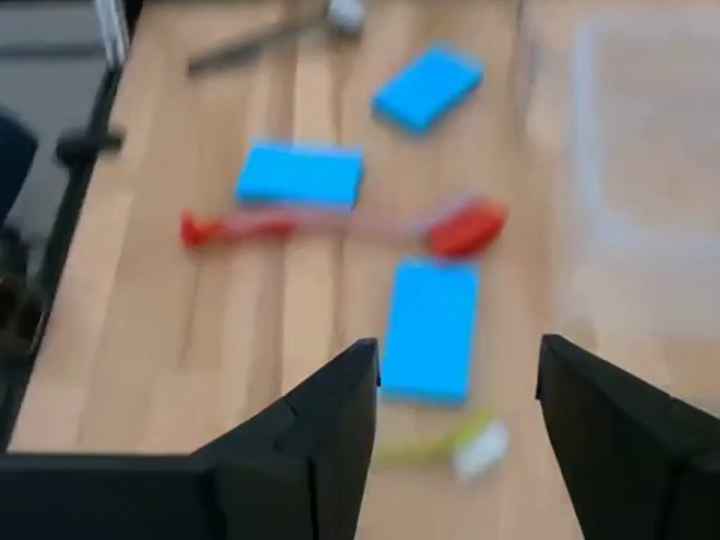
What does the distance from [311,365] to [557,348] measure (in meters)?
0.284

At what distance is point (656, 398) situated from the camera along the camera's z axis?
0.228ft

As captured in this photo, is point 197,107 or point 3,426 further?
point 197,107

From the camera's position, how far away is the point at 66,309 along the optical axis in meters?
0.403

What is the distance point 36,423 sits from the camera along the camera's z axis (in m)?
0.361

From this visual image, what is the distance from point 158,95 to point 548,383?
527mm

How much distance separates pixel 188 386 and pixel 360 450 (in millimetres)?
310

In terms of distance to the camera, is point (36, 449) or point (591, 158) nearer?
point (591, 158)

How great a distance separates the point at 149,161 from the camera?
47.3 cm

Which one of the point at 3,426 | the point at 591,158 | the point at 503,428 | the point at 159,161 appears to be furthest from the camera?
the point at 159,161

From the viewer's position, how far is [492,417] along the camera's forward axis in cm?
32.5

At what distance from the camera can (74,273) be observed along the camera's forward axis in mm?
419

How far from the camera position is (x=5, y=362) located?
1.224 ft

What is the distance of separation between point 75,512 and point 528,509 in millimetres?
325

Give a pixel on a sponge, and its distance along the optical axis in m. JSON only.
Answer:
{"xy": [429, 326], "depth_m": 0.352}

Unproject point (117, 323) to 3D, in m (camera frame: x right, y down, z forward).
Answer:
(-0.187, 0.041, 0.393)

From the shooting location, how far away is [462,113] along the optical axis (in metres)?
0.472

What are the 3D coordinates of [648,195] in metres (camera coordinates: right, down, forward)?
(0.259, -0.067, 0.409)
